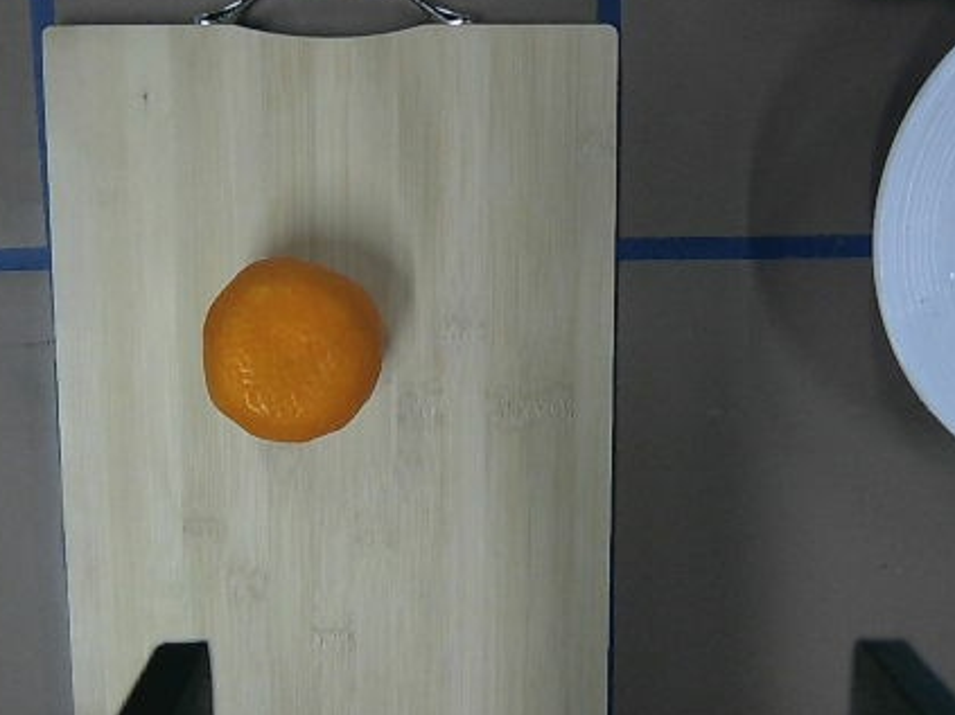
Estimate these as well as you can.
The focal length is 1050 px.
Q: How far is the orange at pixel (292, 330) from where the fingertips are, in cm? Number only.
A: 24.0
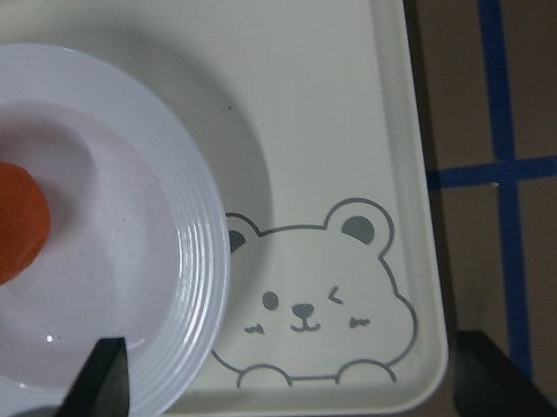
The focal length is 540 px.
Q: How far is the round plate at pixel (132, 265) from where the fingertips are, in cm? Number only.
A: 16.8
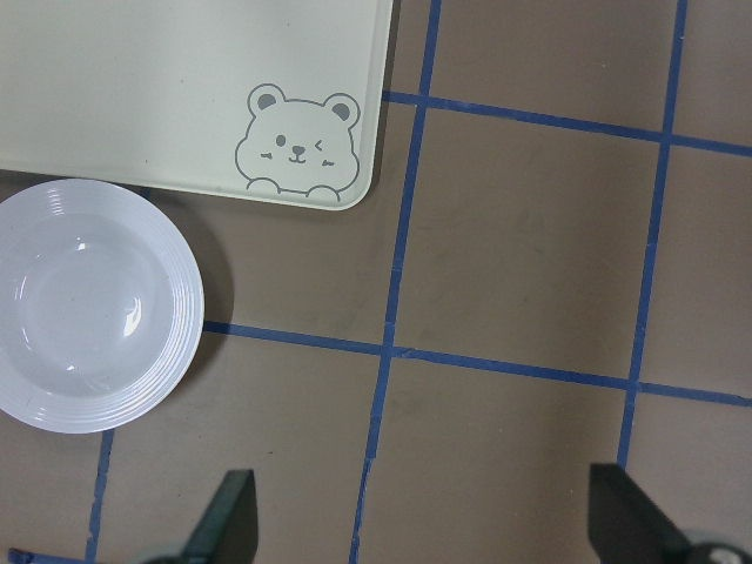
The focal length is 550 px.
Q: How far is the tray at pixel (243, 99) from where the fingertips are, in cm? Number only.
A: 43.8
